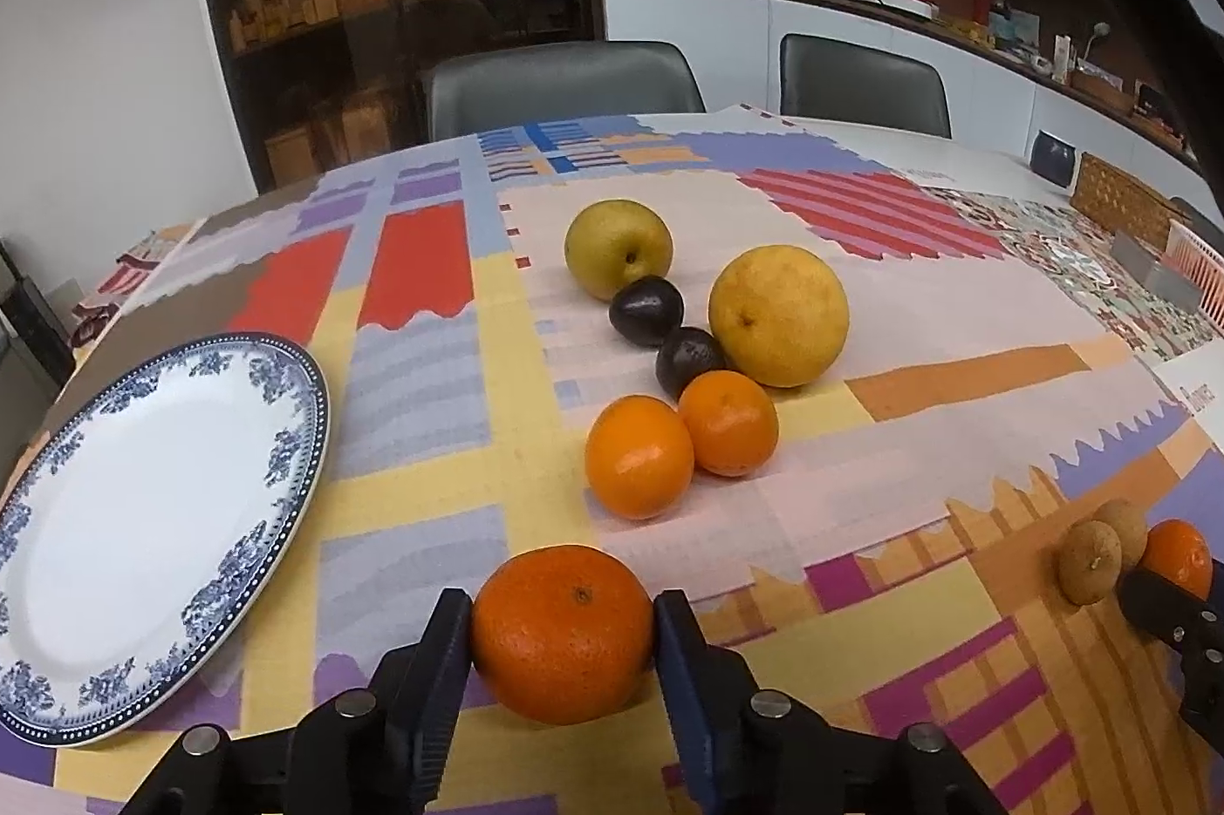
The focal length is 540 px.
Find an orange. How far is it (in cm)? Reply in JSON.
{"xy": [560, 621], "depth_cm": 9.8}
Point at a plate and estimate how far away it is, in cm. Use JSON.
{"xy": [158, 510], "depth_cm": 16.7}
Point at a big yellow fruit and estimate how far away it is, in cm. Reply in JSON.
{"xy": [778, 306], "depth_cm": 15.5}
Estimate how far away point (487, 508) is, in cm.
16.1
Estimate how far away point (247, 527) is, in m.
0.152
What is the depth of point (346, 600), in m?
0.143
